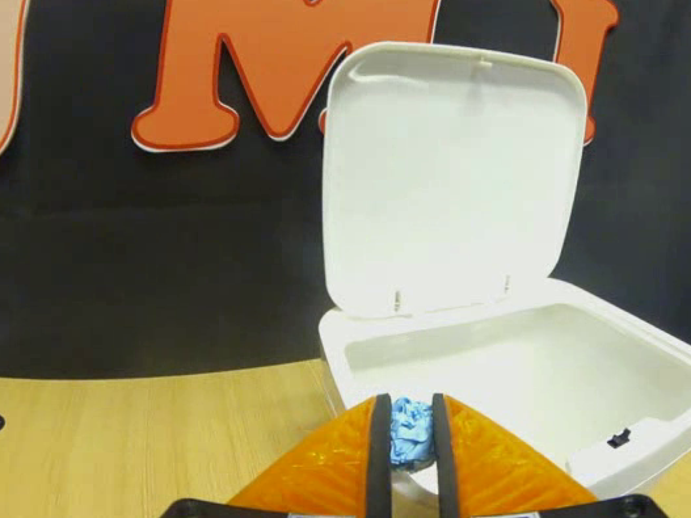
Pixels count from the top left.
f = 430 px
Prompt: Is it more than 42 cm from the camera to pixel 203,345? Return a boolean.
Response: true

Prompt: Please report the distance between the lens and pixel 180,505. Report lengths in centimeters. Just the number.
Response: 7.4

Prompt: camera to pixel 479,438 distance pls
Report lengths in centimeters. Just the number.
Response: 11.7

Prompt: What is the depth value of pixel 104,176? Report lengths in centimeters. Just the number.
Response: 42.3

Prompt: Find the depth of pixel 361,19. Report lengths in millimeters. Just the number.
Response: 425

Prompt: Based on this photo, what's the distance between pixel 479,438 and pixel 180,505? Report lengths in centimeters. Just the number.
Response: 9.0

